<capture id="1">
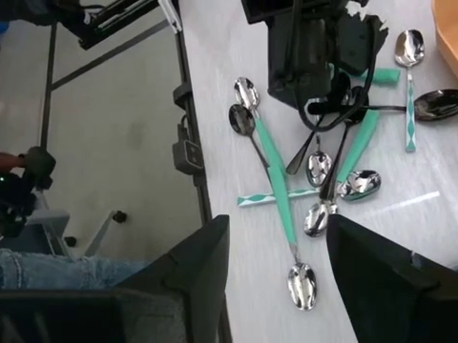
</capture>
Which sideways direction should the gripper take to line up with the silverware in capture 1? right
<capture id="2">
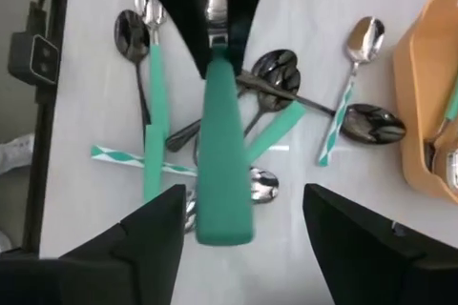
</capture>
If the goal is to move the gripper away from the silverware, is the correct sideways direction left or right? right
